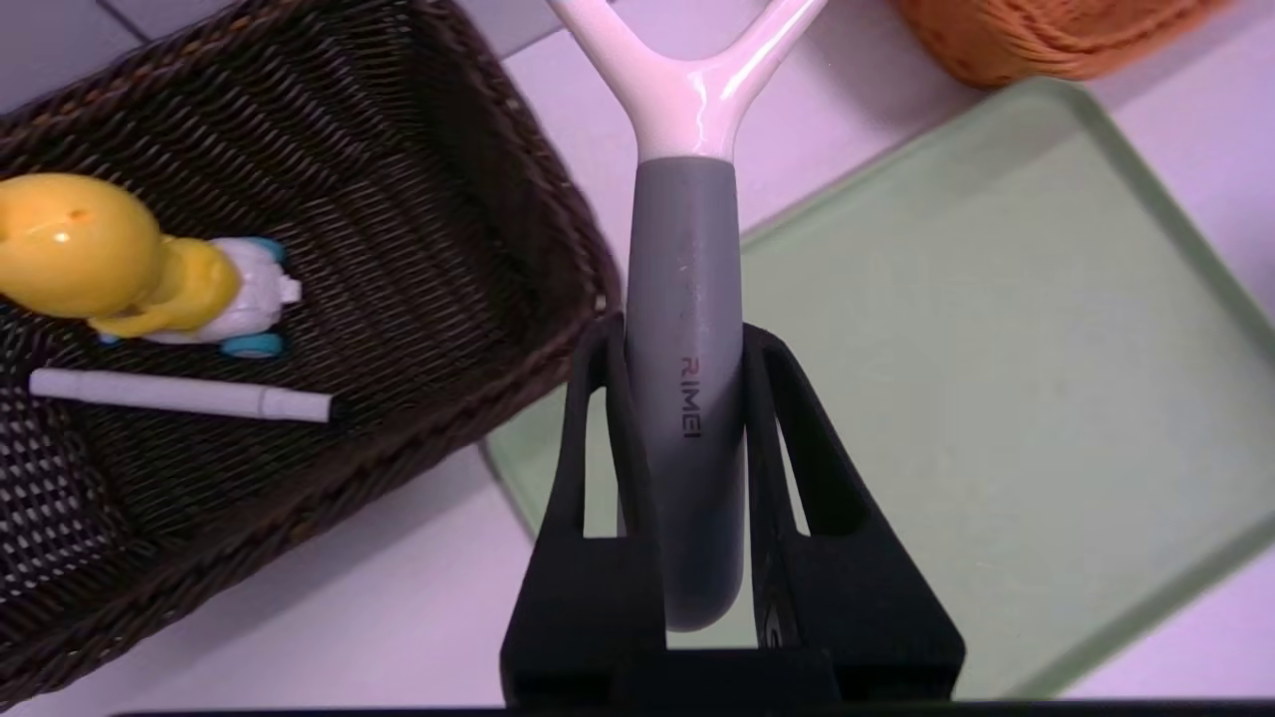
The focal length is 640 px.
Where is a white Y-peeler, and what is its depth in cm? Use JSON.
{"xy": [686, 249], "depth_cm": 9.7}
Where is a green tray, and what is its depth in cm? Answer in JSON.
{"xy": [996, 349], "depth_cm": 34.0}
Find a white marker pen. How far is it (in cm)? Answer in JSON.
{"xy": [180, 394], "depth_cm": 30.1}
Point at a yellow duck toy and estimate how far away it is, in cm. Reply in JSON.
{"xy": [119, 265], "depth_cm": 23.2}
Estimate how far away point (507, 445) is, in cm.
33.2
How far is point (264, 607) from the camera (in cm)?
32.4
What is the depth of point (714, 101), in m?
0.098
